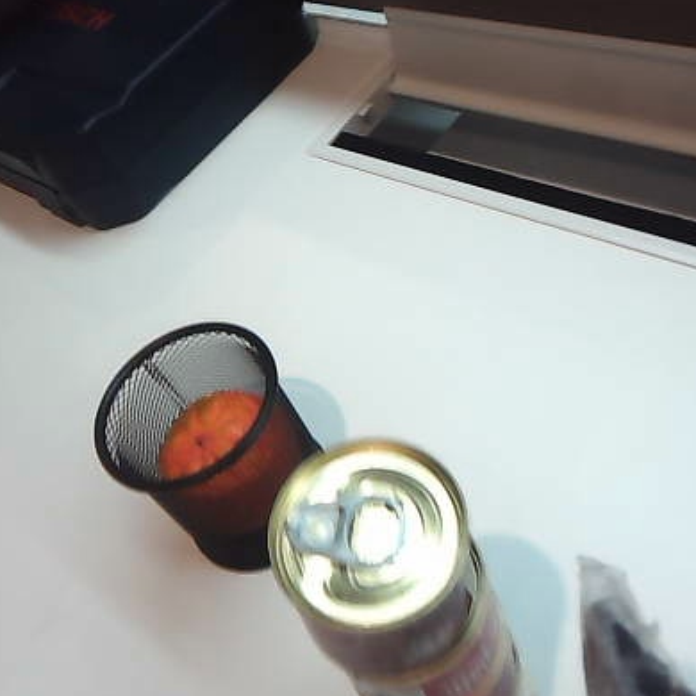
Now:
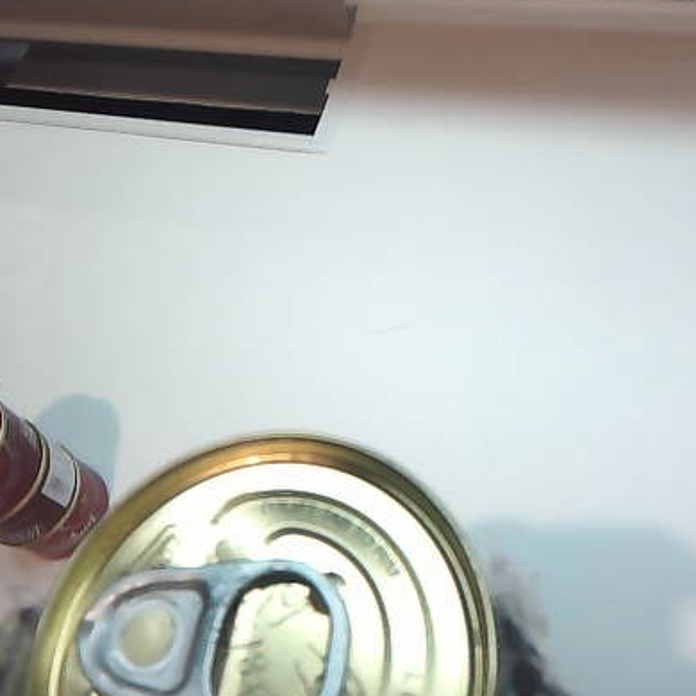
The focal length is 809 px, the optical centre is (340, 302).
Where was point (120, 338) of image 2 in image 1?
[573, 501]
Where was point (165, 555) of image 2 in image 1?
out of view
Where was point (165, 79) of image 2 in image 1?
[655, 184]
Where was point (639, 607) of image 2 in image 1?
out of view
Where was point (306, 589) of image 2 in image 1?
out of view
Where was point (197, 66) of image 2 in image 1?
out of view
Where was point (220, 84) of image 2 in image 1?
out of view
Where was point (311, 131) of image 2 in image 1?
out of view
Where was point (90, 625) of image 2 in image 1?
out of view
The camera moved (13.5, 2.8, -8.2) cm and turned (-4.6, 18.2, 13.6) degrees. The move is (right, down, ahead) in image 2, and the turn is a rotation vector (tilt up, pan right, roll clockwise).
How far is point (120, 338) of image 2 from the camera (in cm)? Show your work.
In image 1: (573, 501)
Lens distortion: small
With the camera's turn undone = (573, 501) rotated by (4.6, -18.2, -13.6) degrees = (341, 399)
Parallax in x = 341 - 120 = 221 px
Pixels from centre = 341 - 340 = 1 px
Depth = (focal length × move right - pixels from centre × move ahead) / parallax = (809 × 13.5 - 1 × (-8.2)) / 221 = (10921.5 - (-8.2)) / 221 = 10929.7 / 221 = 49.5 cm
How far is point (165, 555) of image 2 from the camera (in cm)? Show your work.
In image 1: out of view, so can't triangulate
Estimated depth ≈ 10.2 cm
